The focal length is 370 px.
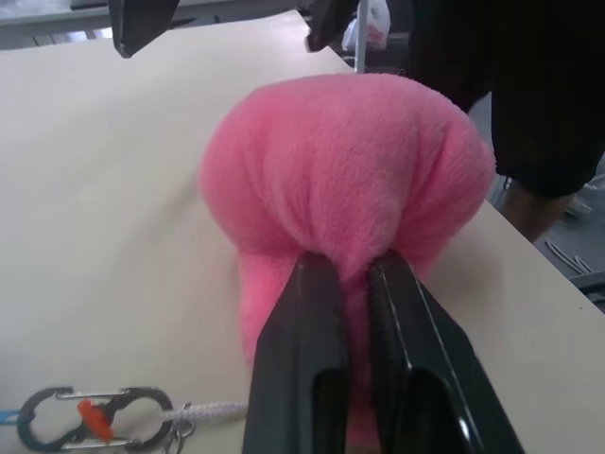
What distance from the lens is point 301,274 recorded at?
0.241 ft

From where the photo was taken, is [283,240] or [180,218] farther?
[180,218]

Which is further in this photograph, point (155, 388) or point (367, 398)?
point (155, 388)

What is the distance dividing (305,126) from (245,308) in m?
0.055

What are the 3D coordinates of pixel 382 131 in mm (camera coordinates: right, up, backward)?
(17, 21, -80)

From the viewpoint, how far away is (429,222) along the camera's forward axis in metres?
0.092

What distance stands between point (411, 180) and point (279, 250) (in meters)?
0.037

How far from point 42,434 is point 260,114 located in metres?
0.106

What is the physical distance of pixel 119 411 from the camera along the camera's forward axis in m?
0.107

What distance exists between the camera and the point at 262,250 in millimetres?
101

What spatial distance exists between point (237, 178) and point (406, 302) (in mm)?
51

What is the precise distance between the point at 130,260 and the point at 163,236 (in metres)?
0.018

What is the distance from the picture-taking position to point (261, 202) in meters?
0.093

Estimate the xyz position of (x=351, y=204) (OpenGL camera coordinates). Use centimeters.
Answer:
(1.0, 0.5, -8.0)

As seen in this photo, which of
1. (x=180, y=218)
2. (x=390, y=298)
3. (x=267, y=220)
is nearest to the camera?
(x=390, y=298)

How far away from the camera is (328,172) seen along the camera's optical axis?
80 millimetres

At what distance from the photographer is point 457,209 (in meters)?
0.091

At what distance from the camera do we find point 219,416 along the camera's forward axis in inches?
4.15

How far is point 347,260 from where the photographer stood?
0.079m

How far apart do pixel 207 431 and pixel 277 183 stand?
73 millimetres

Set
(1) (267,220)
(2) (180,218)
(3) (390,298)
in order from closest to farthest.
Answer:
(3) (390,298)
(1) (267,220)
(2) (180,218)

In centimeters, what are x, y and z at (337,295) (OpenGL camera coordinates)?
(0.7, -1.2, -6.9)

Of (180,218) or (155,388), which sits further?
(180,218)
